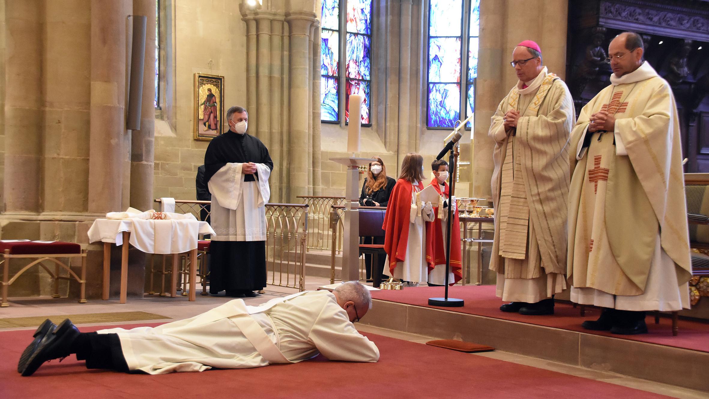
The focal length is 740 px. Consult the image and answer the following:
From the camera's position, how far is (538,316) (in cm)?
498

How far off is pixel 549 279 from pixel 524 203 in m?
0.55

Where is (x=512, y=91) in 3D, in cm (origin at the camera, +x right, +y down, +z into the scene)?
(119, -81, 555)

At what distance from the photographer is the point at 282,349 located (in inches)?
160

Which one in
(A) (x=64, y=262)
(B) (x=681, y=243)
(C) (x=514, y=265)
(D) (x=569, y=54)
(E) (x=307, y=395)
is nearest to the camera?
(E) (x=307, y=395)

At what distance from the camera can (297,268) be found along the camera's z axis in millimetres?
12430

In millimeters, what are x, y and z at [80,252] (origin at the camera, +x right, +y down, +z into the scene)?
(-2680, 514, 7207)

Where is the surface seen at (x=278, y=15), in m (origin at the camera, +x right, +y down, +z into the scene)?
(-1.52, -3.66, 14.64)

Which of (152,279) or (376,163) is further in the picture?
(376,163)

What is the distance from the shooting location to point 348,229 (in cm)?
706

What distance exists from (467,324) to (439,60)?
13075 millimetres

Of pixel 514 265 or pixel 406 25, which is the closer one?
pixel 514 265

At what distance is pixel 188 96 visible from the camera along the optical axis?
47.1 feet

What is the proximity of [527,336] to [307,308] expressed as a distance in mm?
1529

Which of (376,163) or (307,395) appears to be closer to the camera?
(307,395)

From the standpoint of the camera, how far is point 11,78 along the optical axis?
756 cm

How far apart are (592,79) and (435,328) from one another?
197 inches

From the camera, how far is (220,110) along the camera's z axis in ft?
48.0

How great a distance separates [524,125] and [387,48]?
1215cm

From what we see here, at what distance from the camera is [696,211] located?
561 cm

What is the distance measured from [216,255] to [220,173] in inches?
35.3

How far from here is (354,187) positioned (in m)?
6.92

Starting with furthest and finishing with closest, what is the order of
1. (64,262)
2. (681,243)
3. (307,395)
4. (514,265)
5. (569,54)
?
(569,54) → (64,262) → (514,265) → (681,243) → (307,395)
